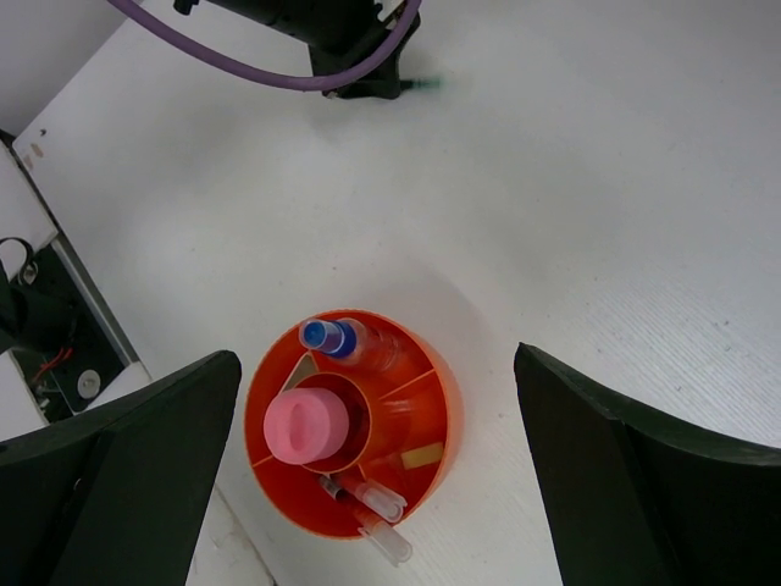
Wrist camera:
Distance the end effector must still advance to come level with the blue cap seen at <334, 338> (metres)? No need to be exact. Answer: 0.08
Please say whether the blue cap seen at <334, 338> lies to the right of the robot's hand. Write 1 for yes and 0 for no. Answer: 0
